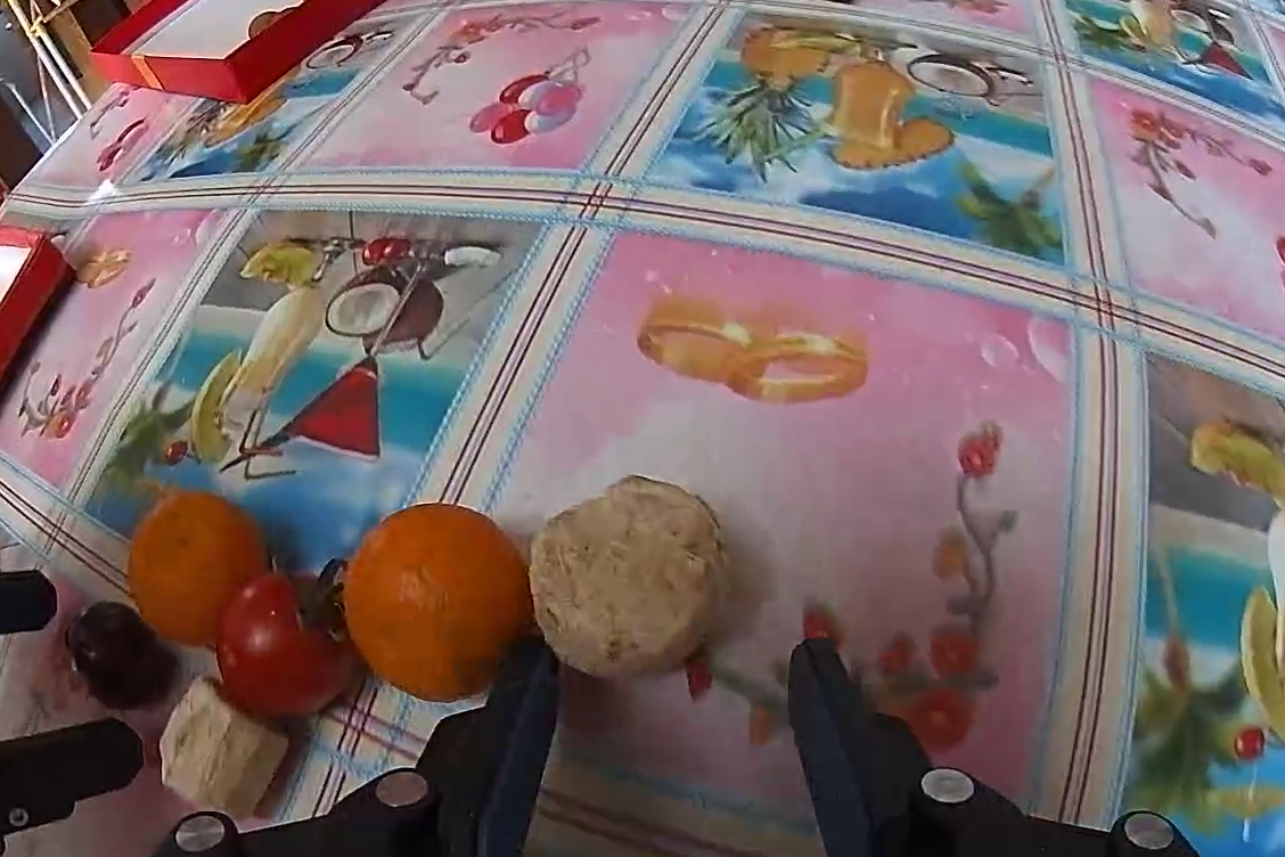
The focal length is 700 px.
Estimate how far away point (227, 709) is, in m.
0.111
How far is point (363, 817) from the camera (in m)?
0.069
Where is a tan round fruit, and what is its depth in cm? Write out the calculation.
Pixel: (630, 572)
Opposite edges: (543, 630), (721, 533)
Apparent span = sqrt((721 - 543)^2 + (630 - 533)^2) = 203 px
Actual span: about 3.4 cm
Depth = focal length * actual span / apparent span = 700 * 3.4 / 203 = 11.7 cm
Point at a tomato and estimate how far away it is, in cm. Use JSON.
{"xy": [283, 659], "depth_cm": 11.3}
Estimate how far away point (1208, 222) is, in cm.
17.3
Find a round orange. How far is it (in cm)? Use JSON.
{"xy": [434, 587], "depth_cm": 11.3}
